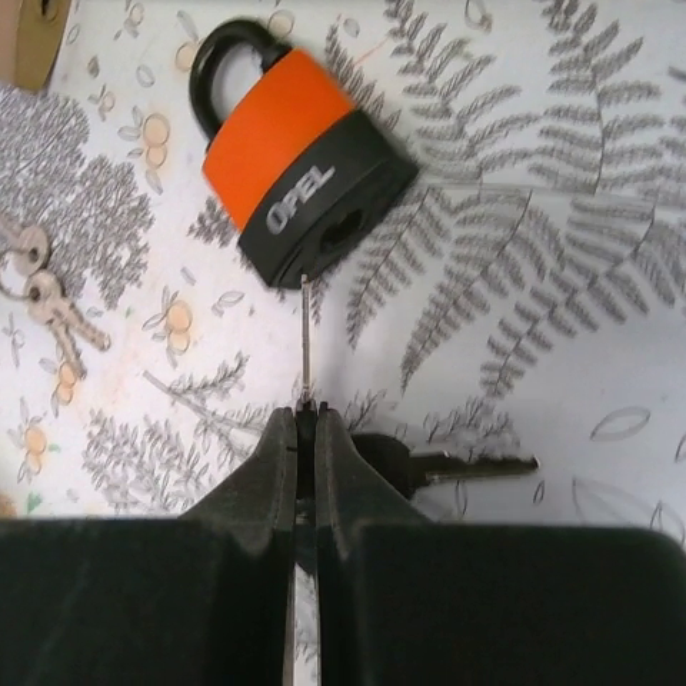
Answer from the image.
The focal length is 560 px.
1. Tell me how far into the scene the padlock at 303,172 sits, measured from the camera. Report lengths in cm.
It's about 12.7 cm away.
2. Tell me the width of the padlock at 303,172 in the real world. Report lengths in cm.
4.1 cm wide.
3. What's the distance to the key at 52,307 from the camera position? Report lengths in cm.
Roughly 21.0 cm.
